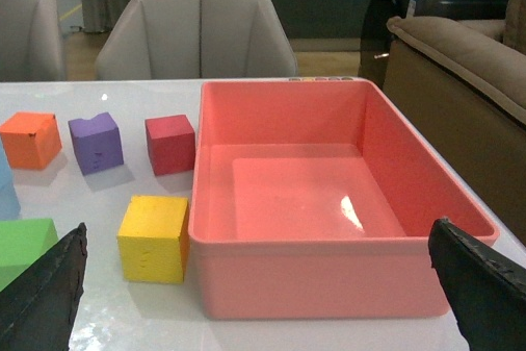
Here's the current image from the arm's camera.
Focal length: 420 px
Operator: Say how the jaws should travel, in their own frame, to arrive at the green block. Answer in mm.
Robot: Left 190 millimeters, down 203 millimeters, forward 203 millimeters
